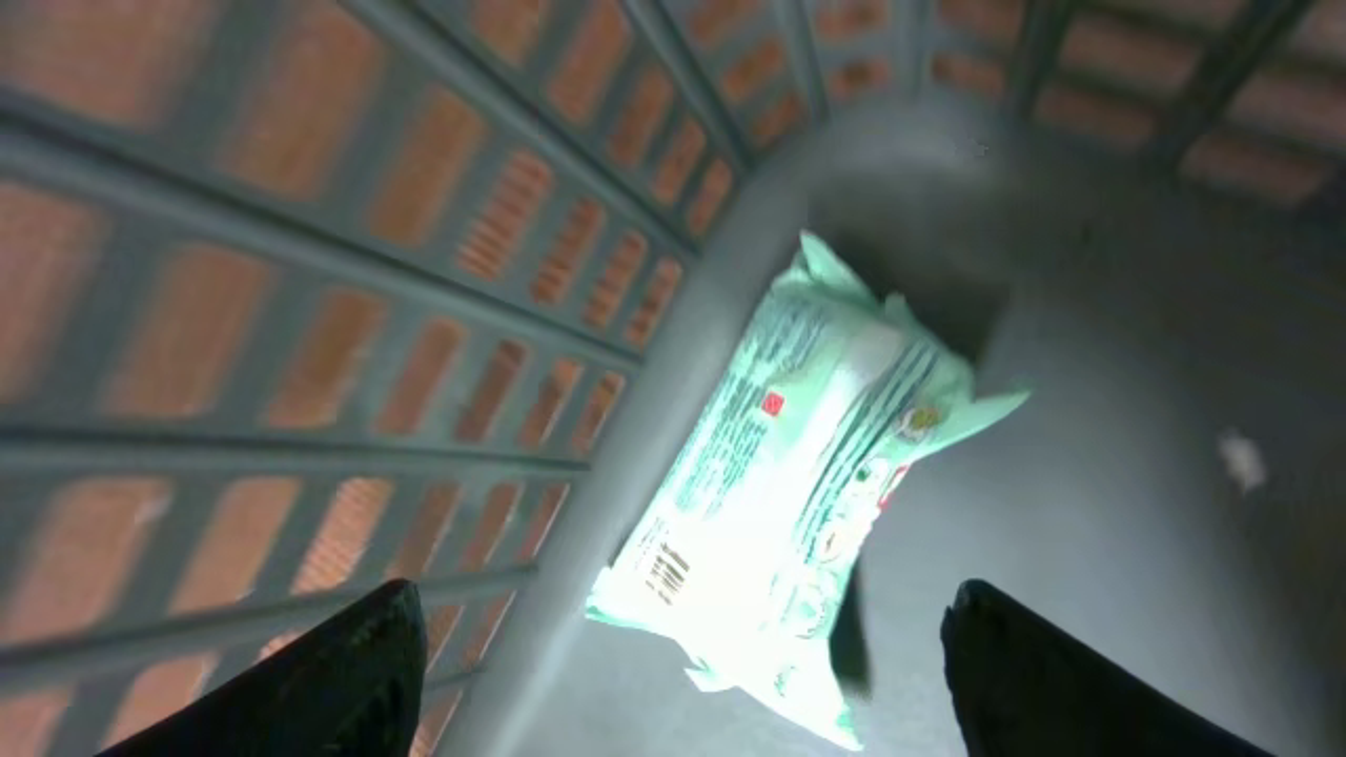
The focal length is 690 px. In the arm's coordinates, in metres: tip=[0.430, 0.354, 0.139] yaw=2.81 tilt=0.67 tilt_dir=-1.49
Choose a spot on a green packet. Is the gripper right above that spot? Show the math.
Green packet: pixel (844, 400)
Where the gripper would land: (773, 560)
Gap right in the image ≈ 0.019 m
Gap up in the image ≈ 0.040 m
Image right, in the arm's axes = (cos(yaw), sin(yaw)) = (cos(2.81), sin(2.81)) = (-0.946, 0.326)
Image up, in the arm's axes = (-sin(yaw), cos(yaw)) = (-0.326, -0.946)
Move = gap right · image right + gap up · image up = 0.019 · (-0.946, 0.326) + 0.040 · (-0.326, -0.946) = (-0.031, -0.032) m
Goal = tip + move = (0.430, 0.354) + (-0.031, -0.032) = (0.399, 0.322) m
Length of the move = √((-0.031)² + (-0.032)²) = 0.045 m
Lined up (within 0.02 m)? 0.045 ≥ 0.02, so no
